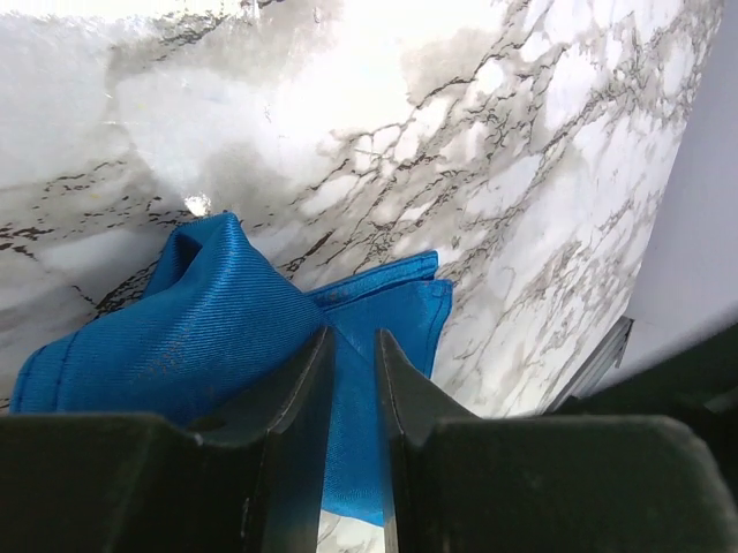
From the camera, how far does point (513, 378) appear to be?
360 millimetres

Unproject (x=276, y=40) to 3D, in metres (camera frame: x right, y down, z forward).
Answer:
(-0.024, -0.060, 0.111)

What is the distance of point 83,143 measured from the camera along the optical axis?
0.089 metres

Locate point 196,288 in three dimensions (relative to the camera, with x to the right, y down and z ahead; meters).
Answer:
(-0.039, 0.001, 0.101)

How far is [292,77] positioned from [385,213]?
2.46 inches

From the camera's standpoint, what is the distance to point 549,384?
459 millimetres

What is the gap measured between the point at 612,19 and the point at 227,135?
0.858 feet

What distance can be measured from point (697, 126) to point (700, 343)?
0.512m

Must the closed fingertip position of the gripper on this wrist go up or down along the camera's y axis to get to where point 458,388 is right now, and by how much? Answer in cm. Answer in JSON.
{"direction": "down", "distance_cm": 4.8}

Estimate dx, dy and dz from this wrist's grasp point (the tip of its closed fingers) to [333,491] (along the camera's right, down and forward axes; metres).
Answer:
(-0.007, 0.054, 0.007)

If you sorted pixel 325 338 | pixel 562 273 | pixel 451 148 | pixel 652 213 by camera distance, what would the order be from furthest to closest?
1. pixel 652 213
2. pixel 562 273
3. pixel 451 148
4. pixel 325 338

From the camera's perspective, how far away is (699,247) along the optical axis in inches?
23.17

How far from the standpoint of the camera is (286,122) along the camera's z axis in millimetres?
122

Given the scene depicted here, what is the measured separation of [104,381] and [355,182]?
0.307ft

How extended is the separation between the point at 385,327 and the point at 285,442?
12.2cm

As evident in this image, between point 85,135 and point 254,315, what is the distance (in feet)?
0.171

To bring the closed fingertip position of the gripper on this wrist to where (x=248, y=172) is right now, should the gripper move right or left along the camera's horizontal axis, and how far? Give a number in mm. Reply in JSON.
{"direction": "left", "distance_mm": 26}

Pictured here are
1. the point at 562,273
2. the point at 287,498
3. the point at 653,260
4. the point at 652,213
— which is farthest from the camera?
the point at 653,260

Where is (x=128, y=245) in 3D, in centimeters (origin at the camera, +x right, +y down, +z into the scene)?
(-5.5, -0.8, 10.2)

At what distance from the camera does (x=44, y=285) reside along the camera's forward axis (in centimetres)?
9.2

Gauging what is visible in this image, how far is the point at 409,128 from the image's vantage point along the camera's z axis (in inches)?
6.34

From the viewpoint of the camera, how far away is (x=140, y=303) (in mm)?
98

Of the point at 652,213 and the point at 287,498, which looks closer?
the point at 287,498

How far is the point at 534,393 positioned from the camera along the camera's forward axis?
0.427 metres

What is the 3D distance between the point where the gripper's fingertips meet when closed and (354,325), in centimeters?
2.4

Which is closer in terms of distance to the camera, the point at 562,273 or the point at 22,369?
the point at 22,369
